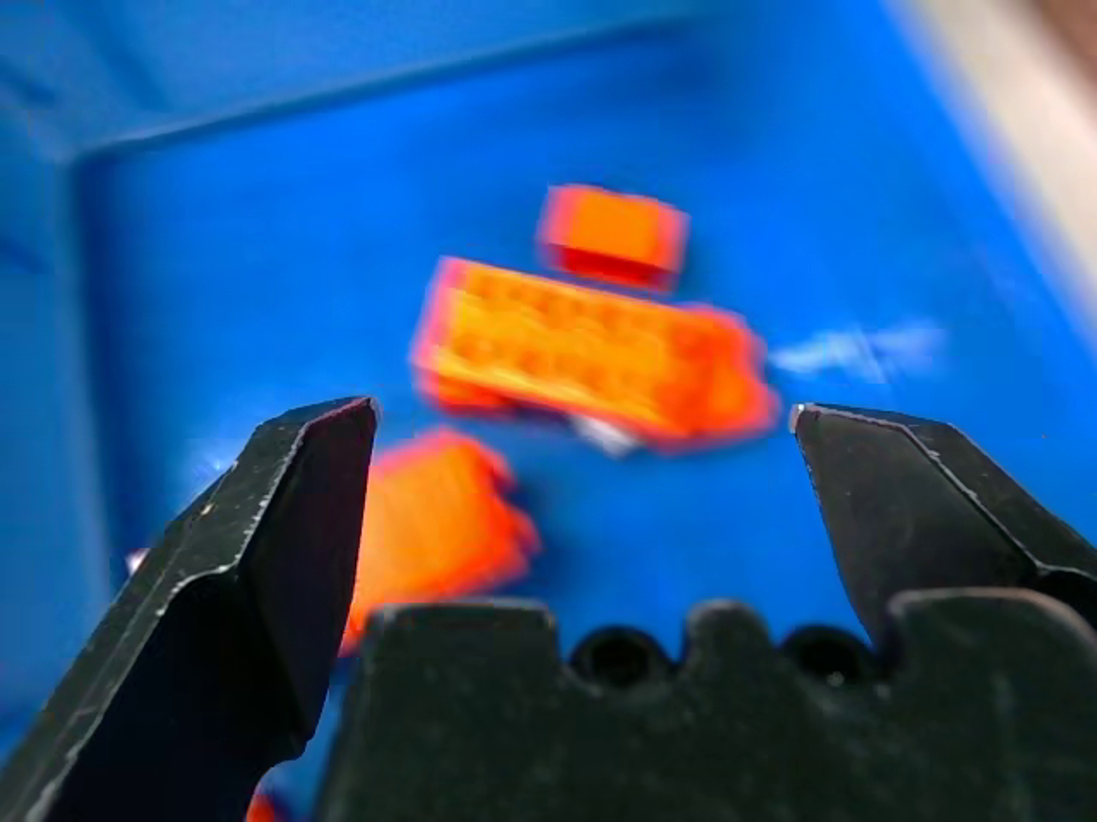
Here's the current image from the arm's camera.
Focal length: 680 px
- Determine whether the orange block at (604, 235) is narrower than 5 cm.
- yes
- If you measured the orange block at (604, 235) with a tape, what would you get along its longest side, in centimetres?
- 4.2 cm
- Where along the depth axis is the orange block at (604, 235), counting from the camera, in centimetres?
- 17.9 cm
